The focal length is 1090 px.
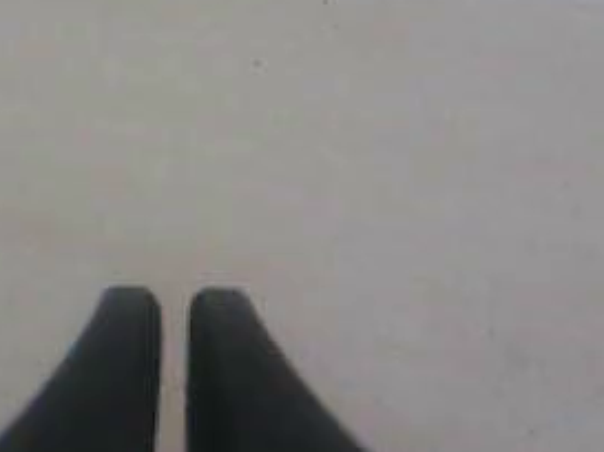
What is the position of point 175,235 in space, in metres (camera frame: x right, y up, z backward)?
(-0.050, -0.004, -0.434)

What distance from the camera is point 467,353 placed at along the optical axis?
0.414 m

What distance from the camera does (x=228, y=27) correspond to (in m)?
0.585

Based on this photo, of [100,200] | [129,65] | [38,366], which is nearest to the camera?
[38,366]

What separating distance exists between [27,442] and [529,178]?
1.489 feet

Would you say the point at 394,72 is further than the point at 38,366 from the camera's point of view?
Yes

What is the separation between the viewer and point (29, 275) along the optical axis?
1.311ft

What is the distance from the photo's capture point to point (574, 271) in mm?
465

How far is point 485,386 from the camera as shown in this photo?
1.317 feet

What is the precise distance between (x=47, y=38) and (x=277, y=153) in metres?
0.141

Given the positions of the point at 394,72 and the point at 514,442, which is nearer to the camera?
the point at 514,442

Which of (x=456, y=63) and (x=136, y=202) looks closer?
(x=136, y=202)

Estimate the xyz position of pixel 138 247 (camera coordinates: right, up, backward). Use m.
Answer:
(-0.064, -0.008, -0.425)

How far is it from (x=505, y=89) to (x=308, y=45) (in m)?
0.106

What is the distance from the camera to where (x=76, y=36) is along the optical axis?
0.546m

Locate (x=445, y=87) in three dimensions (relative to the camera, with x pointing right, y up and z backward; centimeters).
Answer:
(7.5, 7.2, -57.4)

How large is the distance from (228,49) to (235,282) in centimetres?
18.5

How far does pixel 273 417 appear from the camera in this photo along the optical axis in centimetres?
8.9

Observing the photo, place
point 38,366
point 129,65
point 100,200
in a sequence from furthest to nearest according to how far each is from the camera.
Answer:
1. point 129,65
2. point 100,200
3. point 38,366

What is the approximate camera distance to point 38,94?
0.499m

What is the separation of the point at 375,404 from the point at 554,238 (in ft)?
0.458

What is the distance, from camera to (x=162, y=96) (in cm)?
51.7

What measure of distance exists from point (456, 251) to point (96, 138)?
16.3 centimetres
